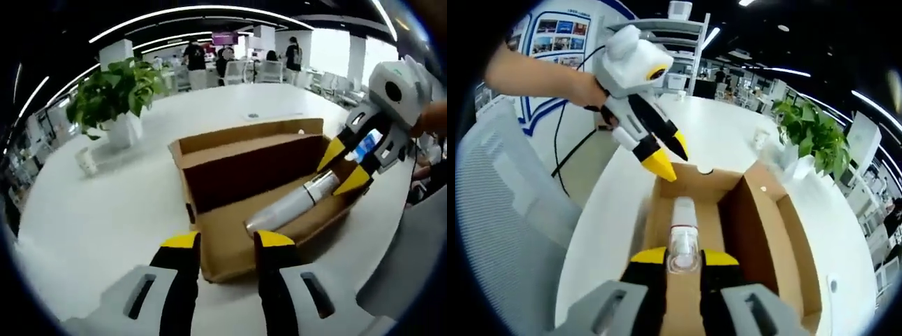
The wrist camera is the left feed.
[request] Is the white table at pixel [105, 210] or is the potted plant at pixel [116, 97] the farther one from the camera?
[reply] the potted plant
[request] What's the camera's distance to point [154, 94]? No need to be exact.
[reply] 44 cm
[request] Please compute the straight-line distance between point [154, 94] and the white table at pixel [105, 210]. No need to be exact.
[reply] 41 cm
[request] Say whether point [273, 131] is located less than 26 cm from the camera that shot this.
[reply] no
